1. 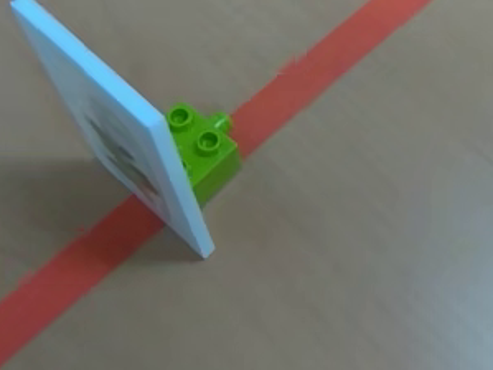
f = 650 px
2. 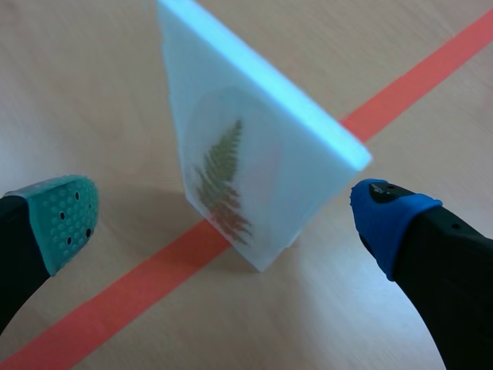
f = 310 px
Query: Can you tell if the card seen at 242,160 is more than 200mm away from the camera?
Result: no
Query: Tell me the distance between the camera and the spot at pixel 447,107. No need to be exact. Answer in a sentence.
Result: The camera depth at the spot at pixel 447,107 is 210mm.
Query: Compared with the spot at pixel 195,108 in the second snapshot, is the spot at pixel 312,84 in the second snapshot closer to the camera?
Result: no
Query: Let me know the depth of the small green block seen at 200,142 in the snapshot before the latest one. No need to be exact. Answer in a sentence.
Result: The small green block seen at 200,142 in the snapshot before the latest one appears at a camera distance of 252mm.
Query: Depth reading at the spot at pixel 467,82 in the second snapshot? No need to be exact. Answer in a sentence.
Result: Along the camera's viewing axis, the spot at pixel 467,82 in the second snapshot is 220mm out.
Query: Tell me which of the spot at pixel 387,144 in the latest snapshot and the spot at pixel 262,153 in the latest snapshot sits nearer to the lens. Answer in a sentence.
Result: Between the spot at pixel 387,144 in the latest snapshot and the spot at pixel 262,153 in the latest snapshot, the lens is nearest to the spot at pixel 262,153 in the latest snapshot.
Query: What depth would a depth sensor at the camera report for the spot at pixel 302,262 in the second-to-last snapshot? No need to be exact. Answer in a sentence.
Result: The estimated depth of the spot at pixel 302,262 in the second-to-last snapshot from the camera is 253mm.
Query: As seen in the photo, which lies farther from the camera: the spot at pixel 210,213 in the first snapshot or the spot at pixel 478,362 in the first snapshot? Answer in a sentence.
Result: Between the spot at pixel 210,213 in the first snapshot and the spot at pixel 478,362 in the first snapshot, the one lying at greater depth is the spot at pixel 210,213 in the first snapshot.
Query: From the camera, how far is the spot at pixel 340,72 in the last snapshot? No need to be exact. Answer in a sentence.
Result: The camera depth at the spot at pixel 340,72 in the last snapshot is 217mm.
